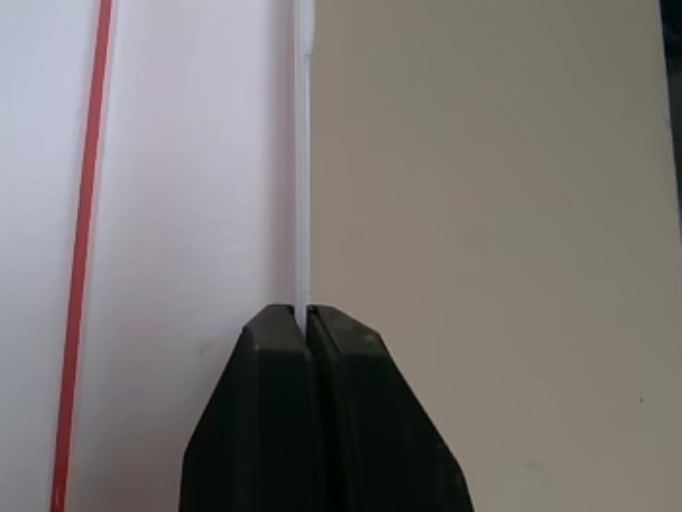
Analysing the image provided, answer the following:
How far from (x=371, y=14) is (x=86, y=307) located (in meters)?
0.094

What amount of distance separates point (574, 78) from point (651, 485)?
3.41 inches

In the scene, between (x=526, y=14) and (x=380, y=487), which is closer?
(x=380, y=487)

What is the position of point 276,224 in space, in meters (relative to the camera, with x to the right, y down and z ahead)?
(-0.013, -0.006, 0.145)

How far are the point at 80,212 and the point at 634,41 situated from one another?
0.126 meters

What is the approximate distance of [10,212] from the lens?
0.135 metres

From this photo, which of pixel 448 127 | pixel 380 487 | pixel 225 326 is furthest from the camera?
pixel 448 127

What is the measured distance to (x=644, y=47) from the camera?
180mm

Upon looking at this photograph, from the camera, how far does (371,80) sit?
17.2 centimetres

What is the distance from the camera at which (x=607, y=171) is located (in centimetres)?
16.7

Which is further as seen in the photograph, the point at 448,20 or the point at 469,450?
the point at 448,20

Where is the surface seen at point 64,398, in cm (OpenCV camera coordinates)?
(-4.8, 2.5, 12.6)

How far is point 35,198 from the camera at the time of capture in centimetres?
13.6

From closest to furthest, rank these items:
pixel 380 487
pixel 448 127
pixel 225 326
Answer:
1. pixel 380 487
2. pixel 225 326
3. pixel 448 127

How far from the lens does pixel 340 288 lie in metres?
0.151

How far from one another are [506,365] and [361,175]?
0.048 metres

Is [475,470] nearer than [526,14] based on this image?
Yes

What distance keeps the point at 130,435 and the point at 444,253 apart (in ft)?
0.234

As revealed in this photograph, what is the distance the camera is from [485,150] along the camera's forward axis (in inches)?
6.60

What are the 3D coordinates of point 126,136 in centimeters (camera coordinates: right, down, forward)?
(-4.2, -2.4, 14.8)

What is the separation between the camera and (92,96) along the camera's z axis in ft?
0.481

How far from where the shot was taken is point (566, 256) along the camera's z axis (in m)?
0.159

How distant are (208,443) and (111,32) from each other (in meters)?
0.103
